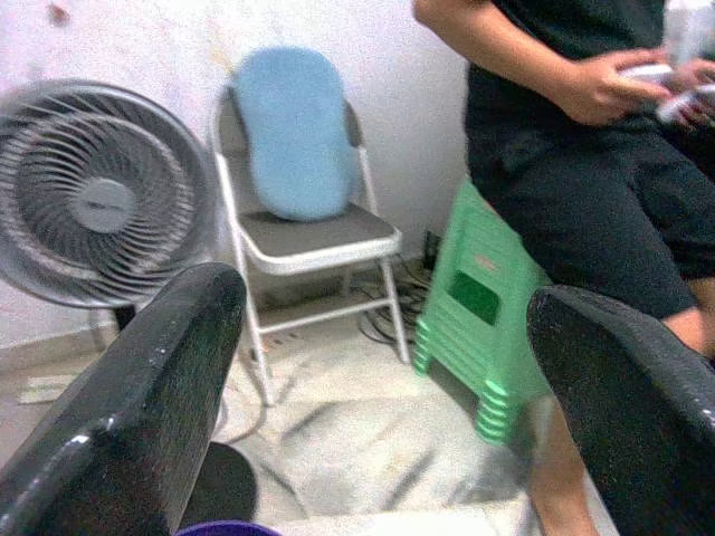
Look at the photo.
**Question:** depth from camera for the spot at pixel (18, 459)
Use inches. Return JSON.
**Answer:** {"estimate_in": 2.0}

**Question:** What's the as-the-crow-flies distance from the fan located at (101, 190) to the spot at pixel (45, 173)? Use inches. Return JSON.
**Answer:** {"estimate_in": 2.1}

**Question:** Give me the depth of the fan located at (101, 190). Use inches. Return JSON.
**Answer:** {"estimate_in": 19.9}

